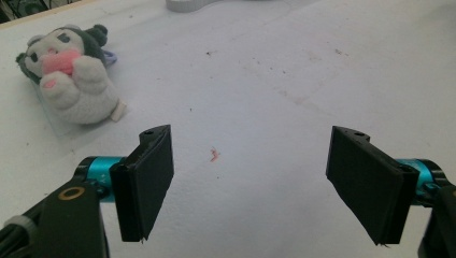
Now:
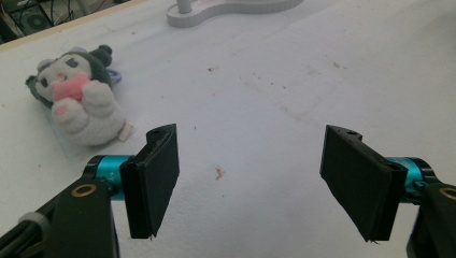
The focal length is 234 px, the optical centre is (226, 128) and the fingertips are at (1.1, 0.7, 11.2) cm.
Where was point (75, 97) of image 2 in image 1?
[65, 71]
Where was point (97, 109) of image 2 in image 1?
[88, 84]
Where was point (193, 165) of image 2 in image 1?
[187, 146]
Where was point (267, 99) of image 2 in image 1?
[266, 83]
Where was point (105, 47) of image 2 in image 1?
[101, 27]
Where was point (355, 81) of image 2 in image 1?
[357, 67]
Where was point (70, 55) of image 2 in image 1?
[62, 30]
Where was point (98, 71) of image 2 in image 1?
[91, 48]
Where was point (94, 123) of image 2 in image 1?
[85, 99]
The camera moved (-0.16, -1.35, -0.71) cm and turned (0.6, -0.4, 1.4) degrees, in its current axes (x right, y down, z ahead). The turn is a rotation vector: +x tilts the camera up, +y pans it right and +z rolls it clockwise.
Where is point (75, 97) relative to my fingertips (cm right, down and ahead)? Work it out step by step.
In image 1: (65, 71)
Lens distortion: small
Without the rotation = (65, 71) rotated by (-0.6, 0.4, -1.4) degrees = (66, 78)
Shift in y = 78 - 97 = -19 px
Pixels from centre = 78 - 128 = -50 px
Depth = (focal length * move down - pixels from centre * move ahead) / shift = (234 * (-1.35) - (-50) * (-0.71)) / (-19) = (-315.9 - 35.5) / (-19) = -351.4 / (-19) = 18.5 cm
Right of the camera ≈ -12.1 cm
Down from the camera ≈ -2.4 cm
Offset = (right, down, depth) - fingertips = (-12.1, -2.4, 18.5) - (1.1, 0.7, 11.2) = (-13.2, -3.1, 7.3) cm
Between the fingers? no
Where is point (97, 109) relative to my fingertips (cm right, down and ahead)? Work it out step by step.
In image 1: (88, 84)
Lens distortion: small
Without the rotation = (88, 84) rotated by (-0.6, 0.4, -1.4) degrees = (89, 90)
Shift in y = 90 - 109 = -19 px
Pixels from centre = 90 - 128 = -38 px
Depth = (focal length * move down - pixels from centre * move ahead) / shift = (234 * (-1.35) - (-38) * (-0.71)) / (-19) = (-315.9 - 26.98) / (-19) = -342.88 / (-19) = 18.0 cm
Right of the camera = (x - centre x) * depth / focal length = (97 - 226) * 18.0 / 234 = -9.9 cm
Down from the camera = (y - centre y) * depth / focal length = (109 - 128) * 18.0 / 234 = -1.5 cm
Offset = (right, down, depth) - fingertips = (-9.9, -1.5, 18.0) - (1.1, 0.7, 11.2) = (-11.0, -2.2, 6.8) cm
Between the fingers? no
